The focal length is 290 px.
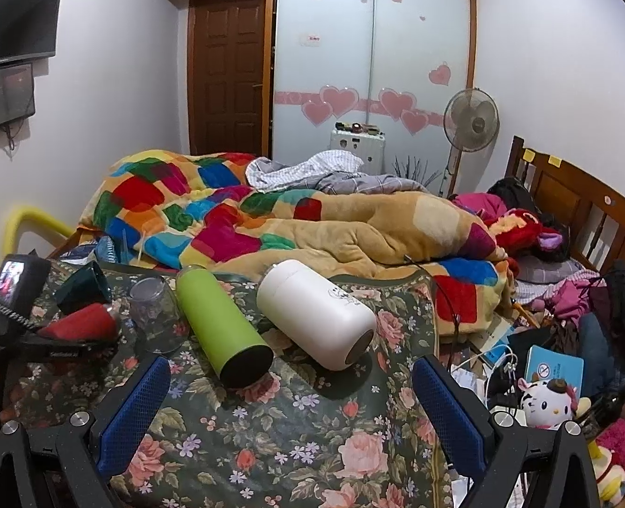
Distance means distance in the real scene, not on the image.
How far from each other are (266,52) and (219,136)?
3.838 feet

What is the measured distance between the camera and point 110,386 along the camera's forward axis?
26.7 centimetres

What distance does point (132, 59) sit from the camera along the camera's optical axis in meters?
1.545

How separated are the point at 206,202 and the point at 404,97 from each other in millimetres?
1768

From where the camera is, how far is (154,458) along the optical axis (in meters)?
0.208

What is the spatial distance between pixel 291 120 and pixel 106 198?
64.35 inches

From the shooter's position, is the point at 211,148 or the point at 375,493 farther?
the point at 211,148

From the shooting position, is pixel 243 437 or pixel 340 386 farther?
pixel 340 386

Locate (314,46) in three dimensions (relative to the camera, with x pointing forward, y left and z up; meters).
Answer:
(1.741, -0.053, 1.538)

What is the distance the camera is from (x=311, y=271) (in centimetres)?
35.3

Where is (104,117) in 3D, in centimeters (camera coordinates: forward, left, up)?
(143.9, 138.1, 98.1)

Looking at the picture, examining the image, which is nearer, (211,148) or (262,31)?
(262,31)

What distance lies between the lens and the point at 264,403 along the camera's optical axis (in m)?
0.285

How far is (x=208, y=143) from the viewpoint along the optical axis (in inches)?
107.39

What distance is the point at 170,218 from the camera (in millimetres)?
807

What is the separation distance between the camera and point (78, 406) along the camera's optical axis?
230 millimetres

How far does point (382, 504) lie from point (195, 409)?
225 mm

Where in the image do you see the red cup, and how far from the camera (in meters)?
(82, 325), 0.256 meters
